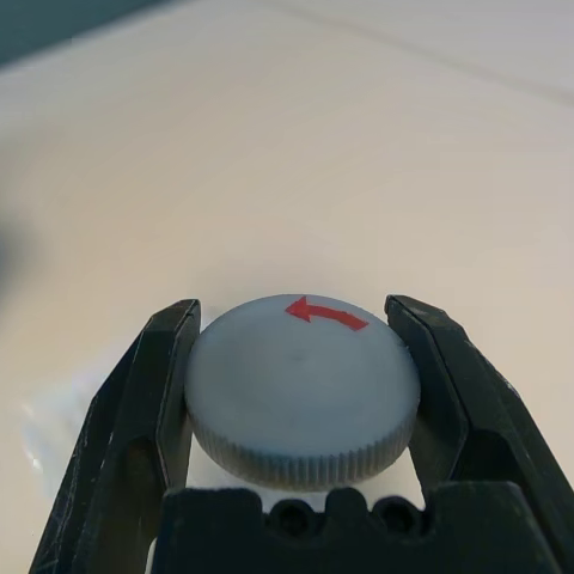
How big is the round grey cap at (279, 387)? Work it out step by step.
Physical span ≈ 4.8 cm
Edges: (187, 367), (414, 418)
Span in the image = √((414 - 187)² + (418 - 367)²) = 233 px
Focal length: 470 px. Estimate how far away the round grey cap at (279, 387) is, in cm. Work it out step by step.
Depth = focal length × physical span / span in the image = 470 × 4.8 / 233 = 9.7 cm
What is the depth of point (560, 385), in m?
0.229
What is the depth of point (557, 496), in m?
0.068
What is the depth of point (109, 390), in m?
0.090
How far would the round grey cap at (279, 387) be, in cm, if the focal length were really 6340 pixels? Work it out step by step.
Depth = focal length × physical span / span in the image = 6340 × 4.8 / 233 = 130.6 cm
